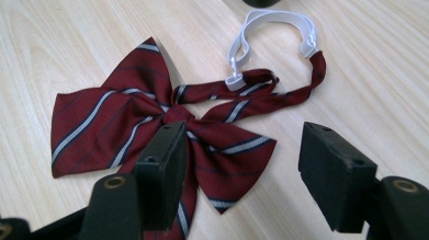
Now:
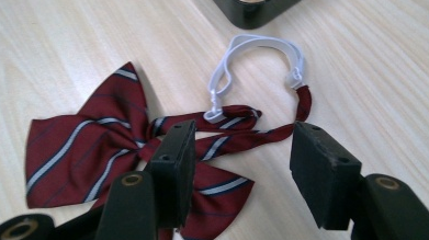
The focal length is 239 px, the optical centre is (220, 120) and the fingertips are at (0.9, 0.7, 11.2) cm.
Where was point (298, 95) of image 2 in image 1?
[312, 63]
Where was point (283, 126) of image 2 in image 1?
[300, 89]
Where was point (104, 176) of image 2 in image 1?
[129, 143]
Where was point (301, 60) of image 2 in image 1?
[313, 30]
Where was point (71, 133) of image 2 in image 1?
[96, 104]
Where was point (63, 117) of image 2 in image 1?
[87, 90]
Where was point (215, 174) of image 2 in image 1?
[238, 134]
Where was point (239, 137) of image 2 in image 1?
[259, 100]
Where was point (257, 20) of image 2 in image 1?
out of view
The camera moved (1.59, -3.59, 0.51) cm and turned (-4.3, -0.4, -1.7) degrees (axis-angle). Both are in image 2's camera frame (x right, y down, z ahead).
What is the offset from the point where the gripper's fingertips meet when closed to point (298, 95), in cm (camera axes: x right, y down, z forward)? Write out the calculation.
Same point in image 1: (312, 63)
Lens distortion: small
With the camera's turn undone = (312, 63) rotated by (4.3, 0.4, 1.7) degrees = (318, 46)
Disparity in y = 46 - 95 = -49 px
Pixels from centre = 46 - 120 = -74 px
Depth = (focal length · move down - pixels from centre · move ahead) / disparity = (239 · (-3.59) - (-74) · 0.51) / (-49) = (-858.01 - (-37.74)) / (-49) = -820.27 / (-49) = 16.7 cm
Right of the camera = (x - centre x) · depth / focal length = (298 - 220) · 16.7 / 239 = 5.5 cm
Down from the camera = (y - centre y) · depth / focal length = (95 - 120) · 16.7 / 239 = -1.7 cm
Offset = (right, down, depth) - fingertips = (5.5, -1.7, 16.7) - (0.9, 0.7, 11.2) = (4.6, -2.4, 5.5) cm
Between the fingers? no
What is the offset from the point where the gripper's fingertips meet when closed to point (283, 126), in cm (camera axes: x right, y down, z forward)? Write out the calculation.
Same point in image 1: (300, 89)
Lens distortion: small
With the camera's turn undone = (300, 89) rotated by (4.3, 0.4, 1.7) degrees = (304, 73)
Disparity in y = 73 - 126 = -53 px
Pixels from centre = 73 - 120 = -47 px
Depth = (focal length · move down - pixels from centre · move ahead) / disparity = (239 · (-3.59) - (-47) · 0.51) / (-53) = (-858.01 - (-23.97)) / (-53) = -834.04 / (-53) = 15.7 cm
Right of the camera = (x - centre x) · depth / focal length = (283 - 220) · 15.7 / 239 = 4.1 cm
Down from the camera = (y - centre y) · depth / focal length = (126 - 120) · 15.7 / 239 = 0.4 cm
Offset = (right, down, depth) - fingertips = (4.1, 0.4, 15.7) - (0.9, 0.7, 11.2) = (3.2, -0.3, 4.5) cm
Between the fingers? no
